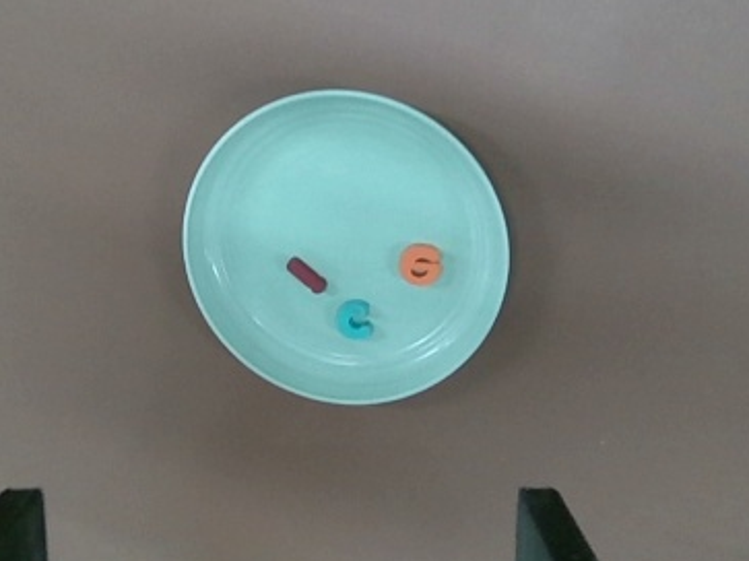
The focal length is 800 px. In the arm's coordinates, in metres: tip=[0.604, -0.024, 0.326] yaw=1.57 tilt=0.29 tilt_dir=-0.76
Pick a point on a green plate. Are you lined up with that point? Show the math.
Green plate: at (331, 178)
Where the gripper would land: (427, 148)
Offset right in the picture ≈ -0.058 m
Offset up in the picture ≈ -0.021 m
Picture right, in the arm's axes = (cos(yaw), sin(yaw)) = (cos(1.57), sin(1.57)) = (0.001, 1.000)
Picture up, in the arm's axes = (-sin(yaw), cos(yaw)) = (-1.000, 0.001)
Move = offset right · picture right + offset up · picture up = -0.058 · (0.001, 1.000) + (-0.021) · (-1.000, 0.001) = (0.021, -0.058) m
New position = tip + move = (0.604, -0.024) + (0.021, -0.058) = (0.625, -0.082) m
Distance to move = √(0.021² + (-0.058)²) = 0.062 m
Lined up (within 0.02 m)? 0.062 ≥ 0.02, so no
